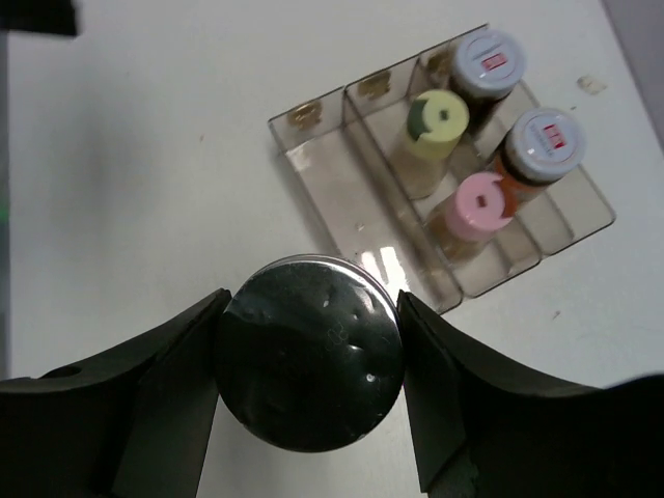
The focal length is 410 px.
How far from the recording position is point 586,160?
435 millimetres

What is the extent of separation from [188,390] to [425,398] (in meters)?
0.061

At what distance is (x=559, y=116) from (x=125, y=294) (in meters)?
0.431

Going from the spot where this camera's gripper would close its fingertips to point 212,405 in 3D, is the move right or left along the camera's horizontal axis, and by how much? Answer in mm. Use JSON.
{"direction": "left", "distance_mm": 31}

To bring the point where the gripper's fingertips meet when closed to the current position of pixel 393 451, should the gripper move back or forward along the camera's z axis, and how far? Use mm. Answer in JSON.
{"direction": "forward", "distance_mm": 220}

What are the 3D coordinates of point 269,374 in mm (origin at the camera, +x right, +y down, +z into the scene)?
(-18, 33, 114)

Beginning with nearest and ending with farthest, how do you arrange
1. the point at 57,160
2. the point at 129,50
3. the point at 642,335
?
the point at 642,335 → the point at 57,160 → the point at 129,50

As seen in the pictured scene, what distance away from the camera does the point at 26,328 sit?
1.297ft

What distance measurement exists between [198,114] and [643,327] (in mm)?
510

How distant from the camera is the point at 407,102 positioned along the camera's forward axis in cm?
44.9

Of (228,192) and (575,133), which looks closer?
(575,133)

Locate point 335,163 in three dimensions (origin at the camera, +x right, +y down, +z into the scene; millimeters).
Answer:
(4, -98, 434)

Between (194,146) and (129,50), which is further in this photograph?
(129,50)

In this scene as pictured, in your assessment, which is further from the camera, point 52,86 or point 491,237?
point 52,86

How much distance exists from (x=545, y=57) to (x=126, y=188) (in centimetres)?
49.1

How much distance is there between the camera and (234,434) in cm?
37.3

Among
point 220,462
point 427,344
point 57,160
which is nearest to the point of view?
point 427,344

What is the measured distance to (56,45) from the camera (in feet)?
1.539

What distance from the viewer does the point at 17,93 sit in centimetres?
45.4

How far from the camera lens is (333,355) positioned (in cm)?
11.4

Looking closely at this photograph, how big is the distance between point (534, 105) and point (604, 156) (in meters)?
0.094

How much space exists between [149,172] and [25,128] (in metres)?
0.155

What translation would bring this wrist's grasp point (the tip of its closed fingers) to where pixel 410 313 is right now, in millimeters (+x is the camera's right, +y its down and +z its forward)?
(31, 2, -22)

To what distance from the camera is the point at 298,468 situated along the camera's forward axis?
36.7cm

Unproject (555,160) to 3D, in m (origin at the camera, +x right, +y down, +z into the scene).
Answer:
(0.181, -0.077, 0.327)

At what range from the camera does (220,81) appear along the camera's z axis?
457mm

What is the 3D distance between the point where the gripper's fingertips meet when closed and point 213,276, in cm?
28.1
